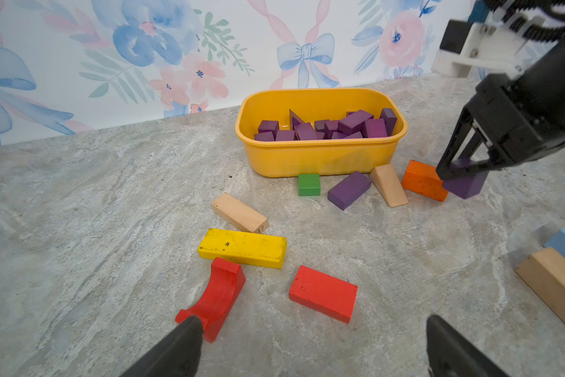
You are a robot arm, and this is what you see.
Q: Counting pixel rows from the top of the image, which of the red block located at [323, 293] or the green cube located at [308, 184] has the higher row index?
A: The red block
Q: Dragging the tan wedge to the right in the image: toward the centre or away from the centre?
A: Away from the centre
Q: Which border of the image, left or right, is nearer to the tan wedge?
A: Right
